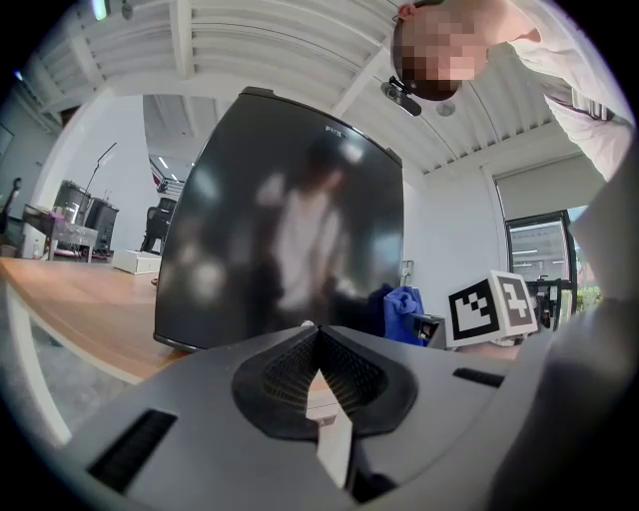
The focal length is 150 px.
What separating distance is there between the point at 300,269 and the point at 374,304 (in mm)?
162

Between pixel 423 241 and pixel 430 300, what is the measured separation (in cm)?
98.7

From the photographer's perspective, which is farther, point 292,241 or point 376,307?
point 376,307

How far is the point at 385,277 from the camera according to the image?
11.13 inches

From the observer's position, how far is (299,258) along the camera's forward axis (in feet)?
0.704

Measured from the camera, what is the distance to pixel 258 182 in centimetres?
19.7

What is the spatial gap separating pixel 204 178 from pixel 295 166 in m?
0.136

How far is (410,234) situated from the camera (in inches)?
98.34

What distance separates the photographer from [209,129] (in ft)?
11.561

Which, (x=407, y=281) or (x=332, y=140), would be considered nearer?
(x=332, y=140)

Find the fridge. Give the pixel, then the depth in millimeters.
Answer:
(290, 219), 212 millimeters

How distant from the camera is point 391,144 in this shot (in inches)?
75.20

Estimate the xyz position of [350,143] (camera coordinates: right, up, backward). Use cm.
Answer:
(6.5, 22.5, -26.8)

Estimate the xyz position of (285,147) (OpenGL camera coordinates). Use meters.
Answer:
(-0.056, 0.172, -0.215)

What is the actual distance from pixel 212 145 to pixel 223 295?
0.222m

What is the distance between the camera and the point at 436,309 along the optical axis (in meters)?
1.848

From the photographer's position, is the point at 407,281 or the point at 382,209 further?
the point at 407,281

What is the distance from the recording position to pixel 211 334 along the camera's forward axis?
6.28 inches
